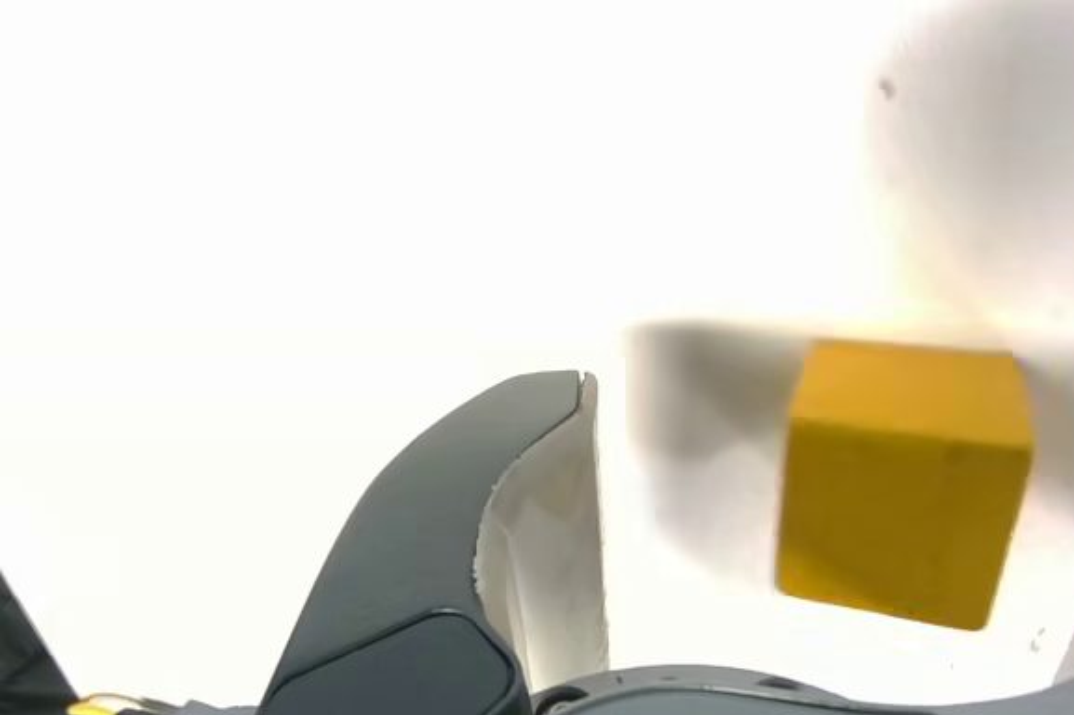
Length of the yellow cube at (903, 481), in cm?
close to 5.2 centimetres
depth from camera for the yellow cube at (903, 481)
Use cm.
About 12.1 centimetres from the camera.
